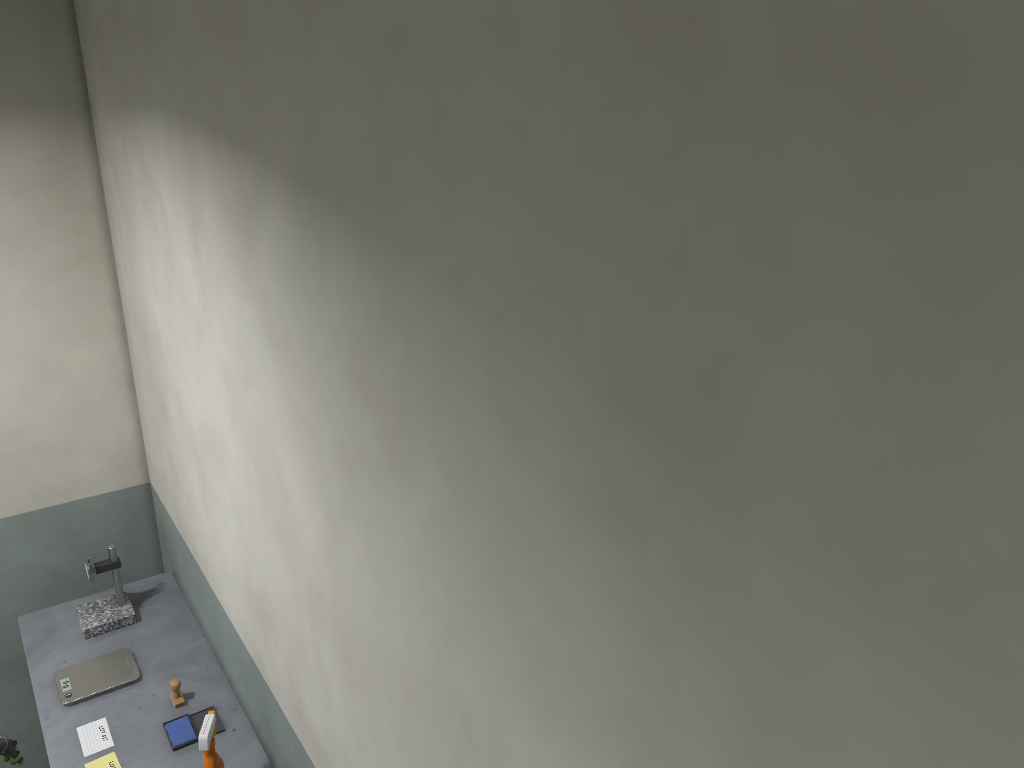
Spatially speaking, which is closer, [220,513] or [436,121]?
[436,121]

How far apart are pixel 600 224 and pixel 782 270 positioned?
0.20 meters

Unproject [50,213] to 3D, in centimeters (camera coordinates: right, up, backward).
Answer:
(-145.3, 53.7, -269.7)

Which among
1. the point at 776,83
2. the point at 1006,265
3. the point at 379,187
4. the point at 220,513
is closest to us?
the point at 1006,265

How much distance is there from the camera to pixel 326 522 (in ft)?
5.00

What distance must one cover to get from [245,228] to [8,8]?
5.025 ft

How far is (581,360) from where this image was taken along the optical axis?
2.618ft

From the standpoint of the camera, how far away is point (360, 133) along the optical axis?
1096 millimetres

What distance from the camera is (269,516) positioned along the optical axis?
1842 millimetres

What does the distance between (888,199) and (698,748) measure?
1.669ft

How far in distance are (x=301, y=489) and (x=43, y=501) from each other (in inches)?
72.43

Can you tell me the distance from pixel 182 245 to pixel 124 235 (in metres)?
0.73

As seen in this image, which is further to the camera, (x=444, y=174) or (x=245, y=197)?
(x=245, y=197)

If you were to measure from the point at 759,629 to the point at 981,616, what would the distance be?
0.19 metres

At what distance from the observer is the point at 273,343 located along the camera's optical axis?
1.58 meters

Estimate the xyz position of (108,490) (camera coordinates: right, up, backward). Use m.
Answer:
(-1.451, -0.383, -3.080)

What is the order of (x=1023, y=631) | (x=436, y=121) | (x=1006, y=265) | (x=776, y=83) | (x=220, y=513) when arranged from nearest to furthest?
(x=1006, y=265), (x=1023, y=631), (x=776, y=83), (x=436, y=121), (x=220, y=513)

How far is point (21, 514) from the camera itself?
9.641 feet

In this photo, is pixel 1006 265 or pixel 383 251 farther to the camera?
pixel 383 251

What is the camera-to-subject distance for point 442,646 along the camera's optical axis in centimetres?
120.1

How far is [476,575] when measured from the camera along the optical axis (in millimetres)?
1068

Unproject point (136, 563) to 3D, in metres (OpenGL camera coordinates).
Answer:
(-1.415, -0.677, -3.229)

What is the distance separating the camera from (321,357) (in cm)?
137.9
